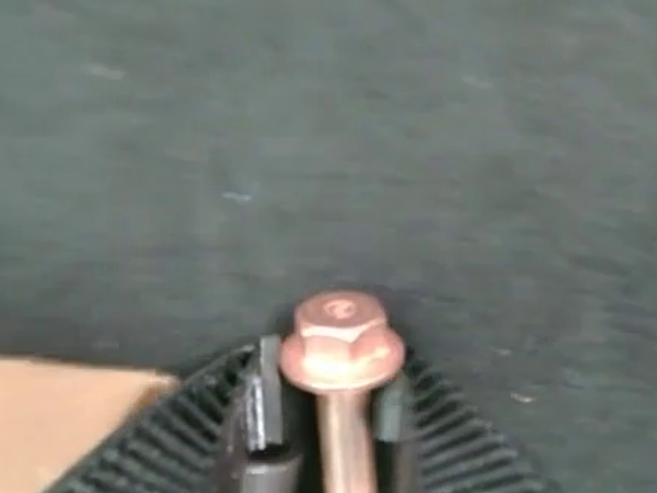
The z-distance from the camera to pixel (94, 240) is 10 cm.
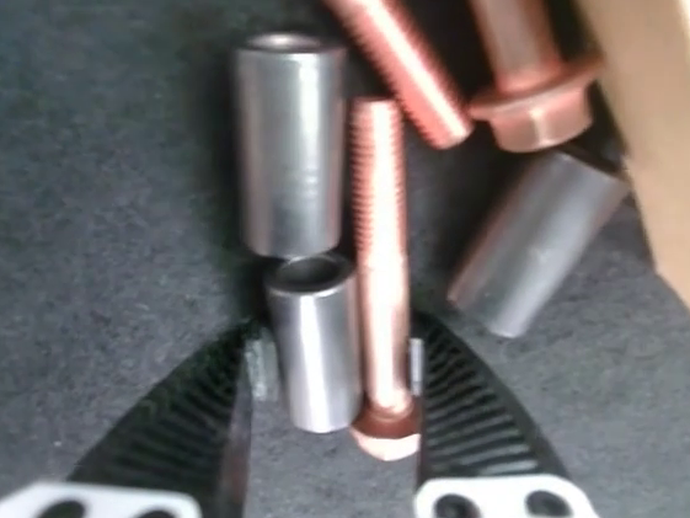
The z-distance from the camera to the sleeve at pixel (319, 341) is 11 cm.
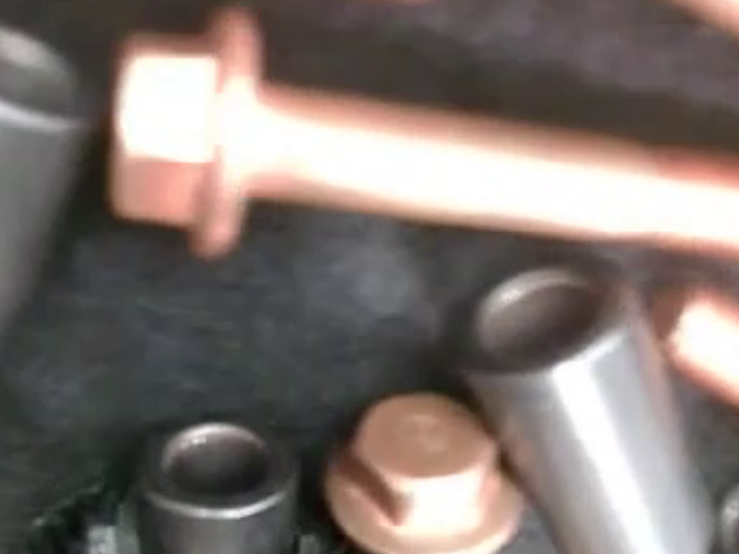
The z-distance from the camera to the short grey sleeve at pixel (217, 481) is 11 cm.
